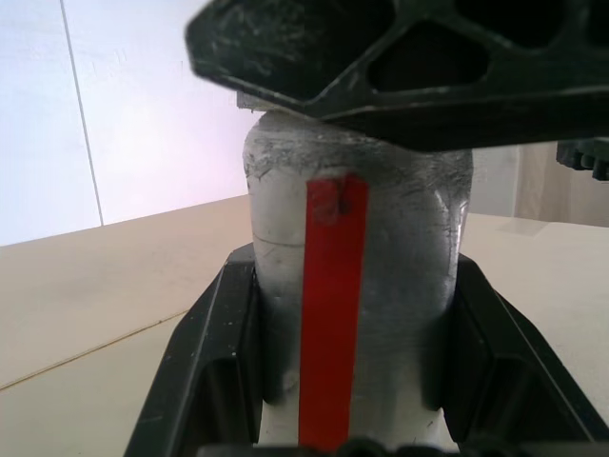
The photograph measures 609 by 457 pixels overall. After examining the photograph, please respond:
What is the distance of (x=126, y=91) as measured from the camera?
0.640 meters

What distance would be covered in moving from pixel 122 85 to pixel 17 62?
0.147 m

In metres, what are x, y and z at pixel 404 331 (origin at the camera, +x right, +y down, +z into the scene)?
(0.017, 0.018, 0.065)

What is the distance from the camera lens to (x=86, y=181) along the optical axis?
608mm

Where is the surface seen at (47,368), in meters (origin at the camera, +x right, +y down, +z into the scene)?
(-0.168, 0.090, 0.239)

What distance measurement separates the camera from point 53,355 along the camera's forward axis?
0.253 m

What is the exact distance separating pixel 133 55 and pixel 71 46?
0.099m

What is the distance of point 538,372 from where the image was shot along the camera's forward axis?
58 mm

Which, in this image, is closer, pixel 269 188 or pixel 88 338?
pixel 269 188

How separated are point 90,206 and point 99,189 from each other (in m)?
0.031

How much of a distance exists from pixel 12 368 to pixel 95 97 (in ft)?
1.644

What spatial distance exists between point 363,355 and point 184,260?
0.412 meters

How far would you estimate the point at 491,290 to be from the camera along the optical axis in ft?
0.230

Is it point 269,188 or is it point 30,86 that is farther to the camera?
point 30,86

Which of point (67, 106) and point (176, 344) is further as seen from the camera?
point (67, 106)

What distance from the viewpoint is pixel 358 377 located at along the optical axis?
67 mm

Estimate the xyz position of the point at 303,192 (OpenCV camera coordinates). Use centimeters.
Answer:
(-0.1, -0.6, 6.0)

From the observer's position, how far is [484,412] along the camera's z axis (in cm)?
6.3

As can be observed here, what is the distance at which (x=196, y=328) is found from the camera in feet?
0.208

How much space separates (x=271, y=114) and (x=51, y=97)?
649 mm

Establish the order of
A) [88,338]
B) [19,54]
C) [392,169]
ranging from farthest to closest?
[19,54] → [88,338] → [392,169]

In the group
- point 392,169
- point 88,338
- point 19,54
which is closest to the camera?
point 392,169

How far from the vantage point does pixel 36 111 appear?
21.41 inches
